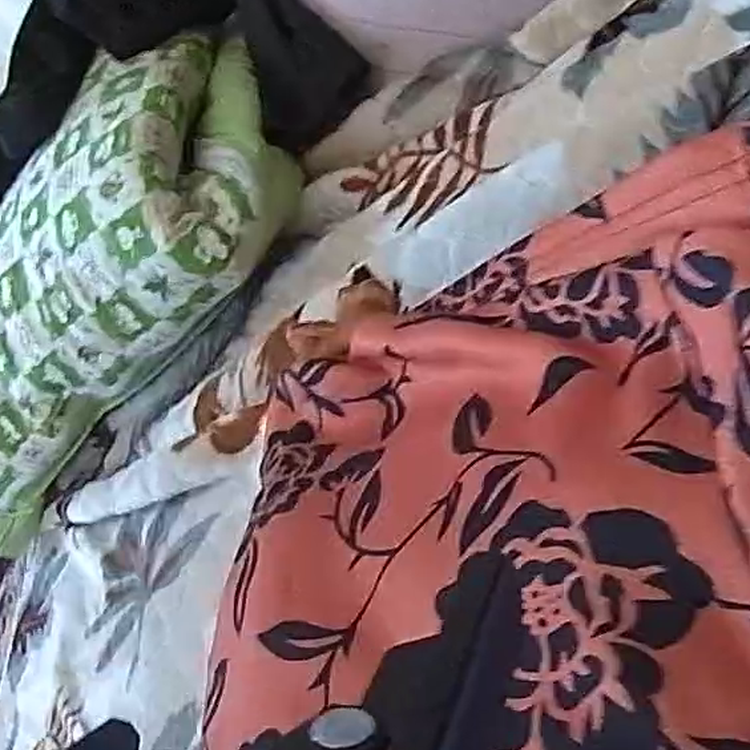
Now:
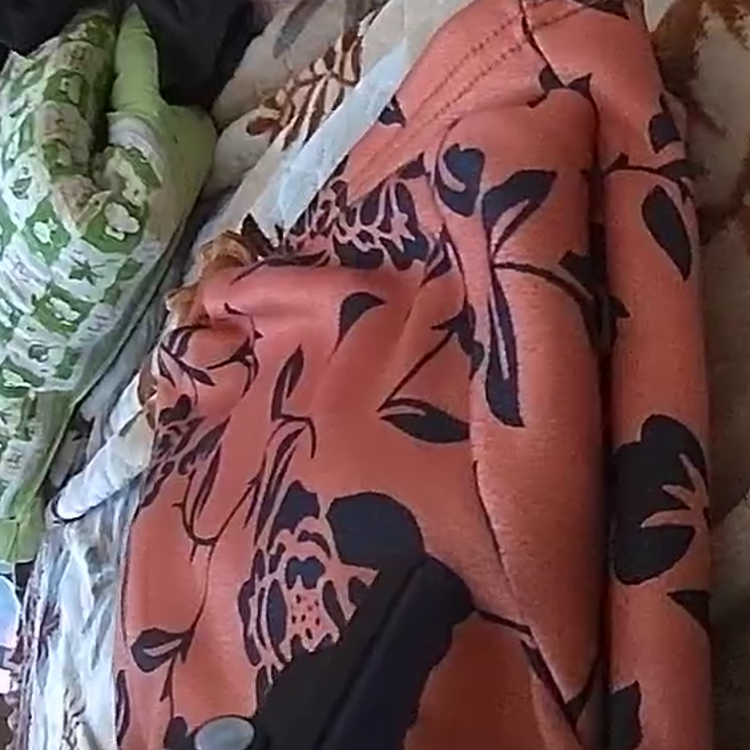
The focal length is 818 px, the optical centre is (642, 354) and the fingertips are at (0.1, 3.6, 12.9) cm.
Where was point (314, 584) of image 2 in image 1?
[558, 581]
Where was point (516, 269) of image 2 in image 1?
out of view
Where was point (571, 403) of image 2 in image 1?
out of view
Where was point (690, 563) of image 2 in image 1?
out of view
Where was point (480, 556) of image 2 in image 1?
[729, 559]
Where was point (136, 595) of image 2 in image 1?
[268, 591]
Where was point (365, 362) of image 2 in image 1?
[591, 411]
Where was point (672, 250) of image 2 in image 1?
out of view
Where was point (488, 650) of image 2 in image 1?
[729, 631]
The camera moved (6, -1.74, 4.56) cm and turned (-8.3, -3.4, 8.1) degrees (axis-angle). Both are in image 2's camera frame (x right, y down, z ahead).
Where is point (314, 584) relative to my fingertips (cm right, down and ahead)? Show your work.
In image 1: (558, 581)
Lens distortion: too large to triangulate
Estimated depth: about 14.4 cm
Right of the camera: about -6.3 cm
Down from the camera: about 4.4 cm
From the fingertips = (right, down, depth) - fingertips = (-6.3, 4.4, 14.4) - (0.1, 3.6, 12.9) = (-6.4, 0.8, 1.5) cm
Would closing now pinch that exact spot? no
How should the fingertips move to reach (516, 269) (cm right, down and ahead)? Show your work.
In image 1: out of view, so can't triangulate
Estimated depth: about 14.0 cm
Right of the camera = (x - centre x) * depth / focal length = (516 - 642) * 14.0 / 818 = -2.2 cm
Down from the camera = (y - centre y) * depth / focal length = (269 - 354) * 14.0 / 818 = -1.5 cm
From the fingertips = (right, down, depth) - fingertips = (-2.2, -1.5, 14.0) - (0.1, 3.6, 12.9) = (-2.3, -5.1, 1.1) cm
Would closing now pinch that exact spot? no
